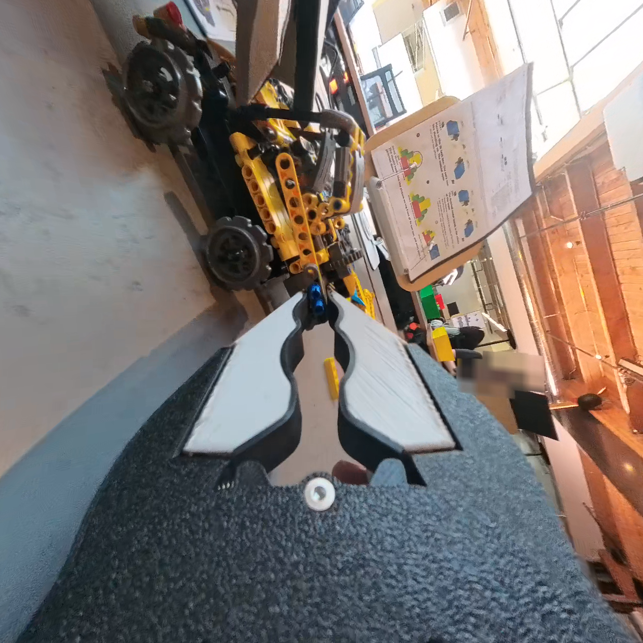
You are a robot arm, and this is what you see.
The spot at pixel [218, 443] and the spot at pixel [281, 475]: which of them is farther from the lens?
the spot at pixel [281, 475]
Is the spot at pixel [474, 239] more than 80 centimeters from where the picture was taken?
no
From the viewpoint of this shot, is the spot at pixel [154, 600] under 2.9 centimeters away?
no
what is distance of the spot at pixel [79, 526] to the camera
7.8 centimeters
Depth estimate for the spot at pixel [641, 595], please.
444.6 centimeters
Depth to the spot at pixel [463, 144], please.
54.2 centimeters
